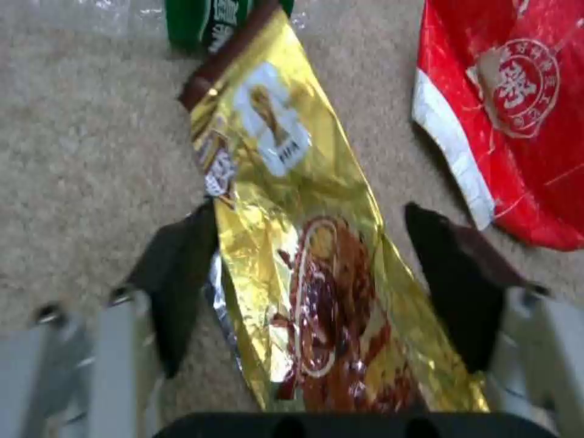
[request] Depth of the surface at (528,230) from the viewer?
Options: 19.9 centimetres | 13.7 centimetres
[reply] 19.9 centimetres
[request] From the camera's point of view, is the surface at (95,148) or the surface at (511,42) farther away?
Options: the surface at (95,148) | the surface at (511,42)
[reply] the surface at (511,42)
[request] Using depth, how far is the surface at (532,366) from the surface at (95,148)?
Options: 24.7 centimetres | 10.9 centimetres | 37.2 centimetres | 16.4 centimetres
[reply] 16.4 centimetres
